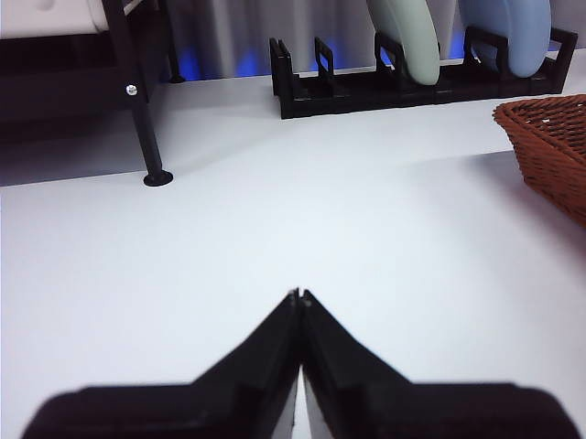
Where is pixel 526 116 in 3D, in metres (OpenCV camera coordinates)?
(0.197, -0.091, 0.366)

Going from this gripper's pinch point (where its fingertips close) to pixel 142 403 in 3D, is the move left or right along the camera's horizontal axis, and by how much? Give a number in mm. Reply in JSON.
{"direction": "left", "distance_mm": 20}

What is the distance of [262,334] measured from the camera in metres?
0.098

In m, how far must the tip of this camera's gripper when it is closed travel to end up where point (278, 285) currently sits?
0.152

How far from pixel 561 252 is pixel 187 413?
1.048 feet

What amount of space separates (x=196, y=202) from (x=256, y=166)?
85 mm

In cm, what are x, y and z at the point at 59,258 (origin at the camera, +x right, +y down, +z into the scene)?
(-18.3, 2.9, 31.8)

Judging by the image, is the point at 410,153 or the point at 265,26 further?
the point at 265,26

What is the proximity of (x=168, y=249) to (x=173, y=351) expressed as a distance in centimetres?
10.1

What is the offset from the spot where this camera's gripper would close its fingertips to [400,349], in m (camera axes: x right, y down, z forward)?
(0.057, 0.046, 0.102)

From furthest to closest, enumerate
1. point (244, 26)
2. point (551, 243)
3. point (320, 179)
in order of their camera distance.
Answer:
1. point (244, 26)
2. point (320, 179)
3. point (551, 243)

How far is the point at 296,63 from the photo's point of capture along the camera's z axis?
741 mm

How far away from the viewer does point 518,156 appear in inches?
14.51

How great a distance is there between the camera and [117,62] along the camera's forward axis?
0.351 m

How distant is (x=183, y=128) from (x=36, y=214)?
0.213 metres

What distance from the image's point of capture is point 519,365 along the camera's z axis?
0.735 ft

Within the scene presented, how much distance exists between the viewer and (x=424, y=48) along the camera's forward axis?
0.506 metres

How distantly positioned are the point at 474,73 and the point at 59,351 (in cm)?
61.1

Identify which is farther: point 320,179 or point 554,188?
point 320,179

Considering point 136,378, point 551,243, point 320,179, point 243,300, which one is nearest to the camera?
point 136,378

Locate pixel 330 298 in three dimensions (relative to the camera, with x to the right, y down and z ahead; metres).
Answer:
(0.020, 0.051, 0.271)

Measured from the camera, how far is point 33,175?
17.13 inches

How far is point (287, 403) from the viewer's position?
101 millimetres

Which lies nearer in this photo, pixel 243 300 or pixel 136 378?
pixel 136 378

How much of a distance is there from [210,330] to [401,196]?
0.209 m

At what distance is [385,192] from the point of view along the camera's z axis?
1.251ft

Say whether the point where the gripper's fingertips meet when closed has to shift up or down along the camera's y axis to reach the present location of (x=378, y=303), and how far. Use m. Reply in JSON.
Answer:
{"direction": "down", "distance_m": 0.026}
